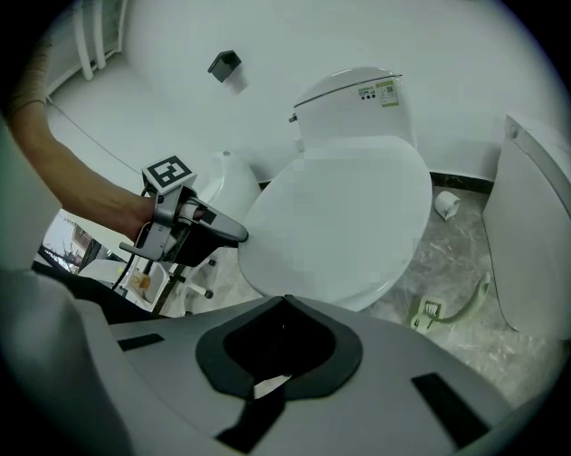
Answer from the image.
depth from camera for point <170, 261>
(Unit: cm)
~17.2 centimetres

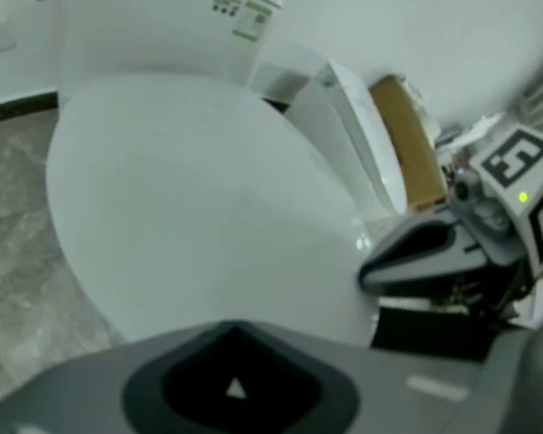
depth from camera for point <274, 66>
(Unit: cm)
~77.9 centimetres

